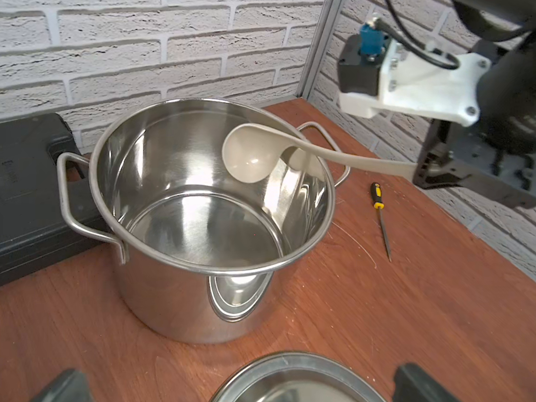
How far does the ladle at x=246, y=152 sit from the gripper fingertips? Close to 37.3 centimeters.
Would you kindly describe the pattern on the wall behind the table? A brick pattern
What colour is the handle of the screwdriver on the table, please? Yellow and black
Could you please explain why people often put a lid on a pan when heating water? A lid keeps heat and steam in, so the water boils sooner.
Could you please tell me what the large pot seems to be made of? The large pot seems to be made of shiny metal, probably stainless steel.
